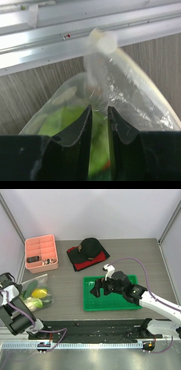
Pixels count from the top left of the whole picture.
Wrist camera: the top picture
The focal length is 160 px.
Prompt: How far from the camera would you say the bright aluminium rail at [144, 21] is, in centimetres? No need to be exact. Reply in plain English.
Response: The distance from the camera to the bright aluminium rail at [144, 21] is 19 centimetres.

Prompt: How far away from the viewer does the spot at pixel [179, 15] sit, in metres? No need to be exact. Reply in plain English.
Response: From where the picture was taken, the spot at pixel [179, 15] is about 0.19 metres away.

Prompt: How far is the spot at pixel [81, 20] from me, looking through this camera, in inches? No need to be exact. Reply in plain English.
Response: The spot at pixel [81, 20] appears at a camera distance of 7 inches.

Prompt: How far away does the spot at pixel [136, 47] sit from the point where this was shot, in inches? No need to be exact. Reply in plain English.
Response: The camera sees the spot at pixel [136, 47] at a depth of 8 inches.

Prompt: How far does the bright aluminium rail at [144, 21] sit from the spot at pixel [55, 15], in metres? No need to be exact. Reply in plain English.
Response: Measured in 3D, the distance from the spot at pixel [55, 15] to the bright aluminium rail at [144, 21] is 0.10 metres.

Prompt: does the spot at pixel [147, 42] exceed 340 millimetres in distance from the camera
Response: no

